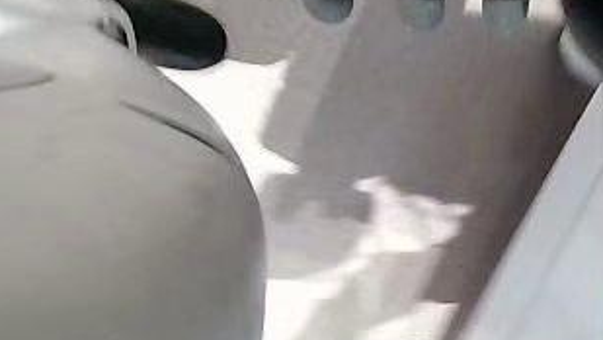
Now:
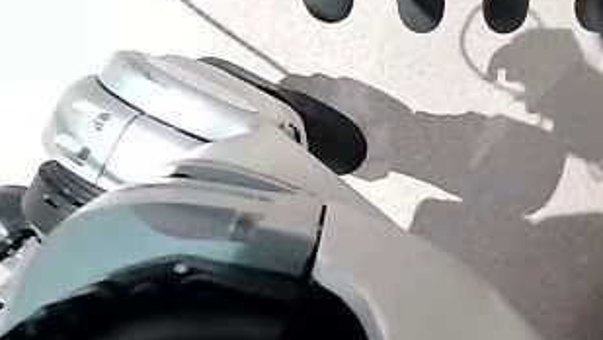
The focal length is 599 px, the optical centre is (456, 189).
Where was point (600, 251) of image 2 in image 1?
[501, 73]
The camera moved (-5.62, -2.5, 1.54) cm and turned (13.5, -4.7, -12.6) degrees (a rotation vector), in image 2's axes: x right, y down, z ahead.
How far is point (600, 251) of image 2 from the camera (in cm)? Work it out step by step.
In image 1: (501, 73)
Lens distortion: small
With the camera's turn undone = (501, 73) rotated by (-13.5, 4.7, 12.6) degrees = (558, 232)
Parallax in x = 558 - 600 = -42 px
Pixels from centre = 558 - 456 = 102 px
Depth = (focal length · move right - pixels from centre · move ahead) / parallax = (599 · (-5.62) - 102 · 1.54) / (-42) = (-3366.38 - 157.08) / (-42) = -3523.46 / (-42) = 83.9 cm
